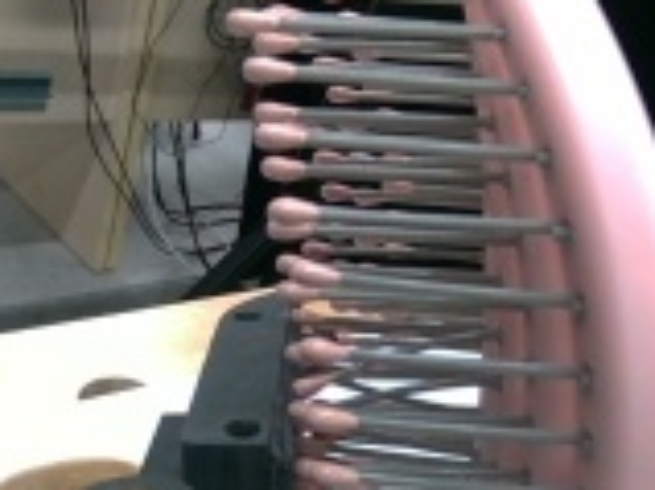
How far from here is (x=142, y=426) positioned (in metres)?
0.47

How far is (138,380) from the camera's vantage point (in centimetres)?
51.7

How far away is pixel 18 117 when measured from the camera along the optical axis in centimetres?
156.8

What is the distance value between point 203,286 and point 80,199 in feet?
1.19

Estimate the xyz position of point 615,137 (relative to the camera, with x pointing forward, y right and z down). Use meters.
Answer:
(0.075, 0.024, -0.009)

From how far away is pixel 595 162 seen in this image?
0.246 ft

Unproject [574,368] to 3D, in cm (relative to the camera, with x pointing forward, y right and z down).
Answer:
(7.6, 2.1, 1.1)

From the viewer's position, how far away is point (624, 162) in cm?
7.5

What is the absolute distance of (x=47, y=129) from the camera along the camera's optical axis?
187.2 cm

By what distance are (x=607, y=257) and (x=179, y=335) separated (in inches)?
20.91

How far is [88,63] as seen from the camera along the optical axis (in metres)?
1.59

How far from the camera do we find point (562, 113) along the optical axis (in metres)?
0.08

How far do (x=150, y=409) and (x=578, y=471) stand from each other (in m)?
0.43

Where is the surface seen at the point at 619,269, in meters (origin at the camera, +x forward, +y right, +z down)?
(0.073, 0.024, 0.002)

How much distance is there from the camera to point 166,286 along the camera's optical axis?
6.095 feet

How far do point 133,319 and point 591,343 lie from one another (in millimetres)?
543
